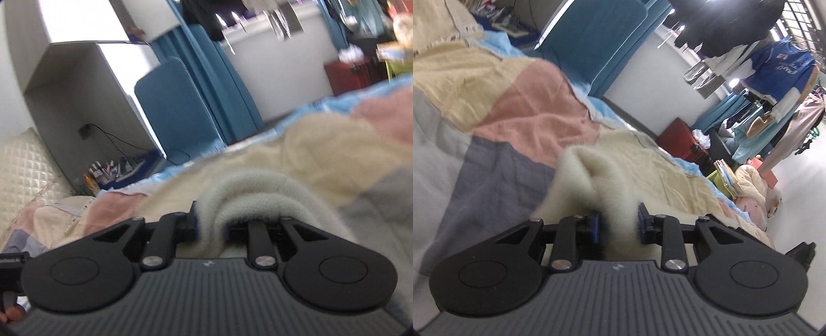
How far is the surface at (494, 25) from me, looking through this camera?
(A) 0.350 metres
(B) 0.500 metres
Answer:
B
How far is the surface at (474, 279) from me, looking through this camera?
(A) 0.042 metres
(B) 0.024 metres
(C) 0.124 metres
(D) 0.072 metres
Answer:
A
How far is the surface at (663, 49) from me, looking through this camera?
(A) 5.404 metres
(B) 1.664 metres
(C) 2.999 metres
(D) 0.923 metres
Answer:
B
